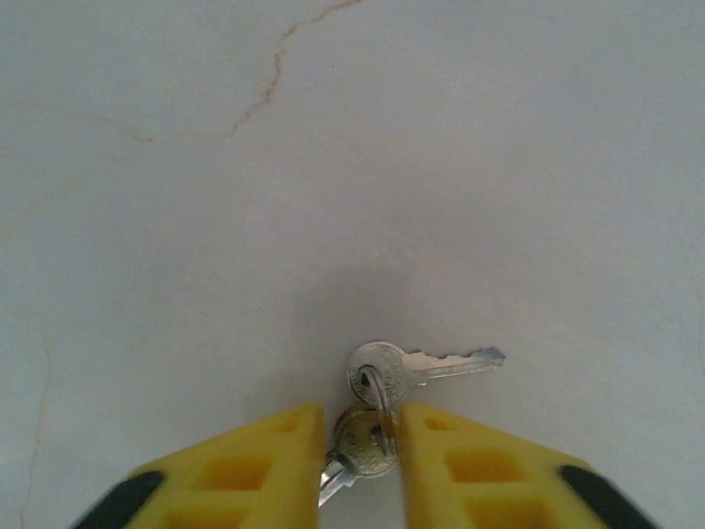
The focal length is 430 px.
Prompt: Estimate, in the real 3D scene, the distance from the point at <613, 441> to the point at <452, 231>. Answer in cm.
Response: approximately 6.7 centimeters

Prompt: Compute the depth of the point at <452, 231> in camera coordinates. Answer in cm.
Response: approximately 11.4 centimeters

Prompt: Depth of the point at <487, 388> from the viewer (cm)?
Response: approximately 11.0 centimeters

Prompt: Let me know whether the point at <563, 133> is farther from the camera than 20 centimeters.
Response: no

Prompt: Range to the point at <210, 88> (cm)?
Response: approximately 11.8 centimeters

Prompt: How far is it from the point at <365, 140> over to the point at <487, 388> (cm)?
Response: approximately 7.2 centimeters

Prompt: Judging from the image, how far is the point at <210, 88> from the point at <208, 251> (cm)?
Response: approximately 4.5 centimeters

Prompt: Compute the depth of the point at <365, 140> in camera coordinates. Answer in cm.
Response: approximately 11.6 centimeters

